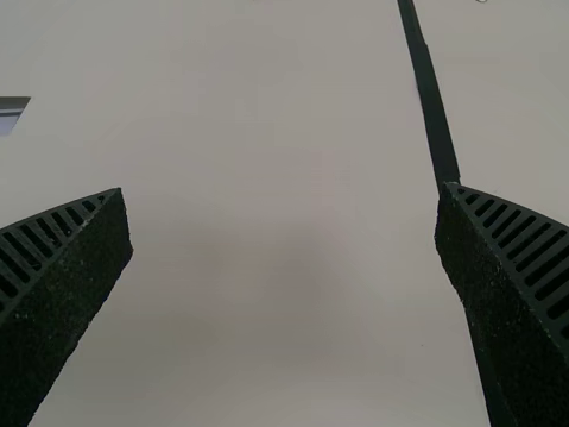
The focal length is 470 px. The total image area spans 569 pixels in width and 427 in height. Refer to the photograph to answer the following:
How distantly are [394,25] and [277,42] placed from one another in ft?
0.42

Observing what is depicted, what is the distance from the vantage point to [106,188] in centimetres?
36.4

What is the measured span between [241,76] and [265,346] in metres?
0.26

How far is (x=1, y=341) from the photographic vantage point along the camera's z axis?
3.04 inches

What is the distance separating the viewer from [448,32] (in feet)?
1.55

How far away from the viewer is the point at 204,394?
0.884 feet

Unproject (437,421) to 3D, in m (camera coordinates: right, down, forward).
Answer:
(0.085, 0.115, 0.254)

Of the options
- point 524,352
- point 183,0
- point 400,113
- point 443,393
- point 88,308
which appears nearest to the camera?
point 524,352

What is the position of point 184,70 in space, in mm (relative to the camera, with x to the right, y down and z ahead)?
(-95, -137, 449)

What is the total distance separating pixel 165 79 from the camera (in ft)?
1.45

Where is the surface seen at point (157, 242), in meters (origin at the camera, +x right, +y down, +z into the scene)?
(-0.089, 0.020, 0.333)

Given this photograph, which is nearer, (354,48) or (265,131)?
(265,131)

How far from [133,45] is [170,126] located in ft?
0.44

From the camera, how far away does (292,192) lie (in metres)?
0.35

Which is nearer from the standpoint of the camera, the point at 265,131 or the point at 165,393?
the point at 165,393

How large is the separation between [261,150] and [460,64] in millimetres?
218

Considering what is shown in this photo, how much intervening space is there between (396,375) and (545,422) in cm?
20.9

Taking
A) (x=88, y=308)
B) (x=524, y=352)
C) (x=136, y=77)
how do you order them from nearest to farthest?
(x=524, y=352) < (x=88, y=308) < (x=136, y=77)

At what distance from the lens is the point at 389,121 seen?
395 mm

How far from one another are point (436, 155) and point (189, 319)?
8.93 inches

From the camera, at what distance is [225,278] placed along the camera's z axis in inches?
12.31

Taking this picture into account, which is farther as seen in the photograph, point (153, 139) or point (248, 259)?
point (153, 139)

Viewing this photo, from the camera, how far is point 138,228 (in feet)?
1.11
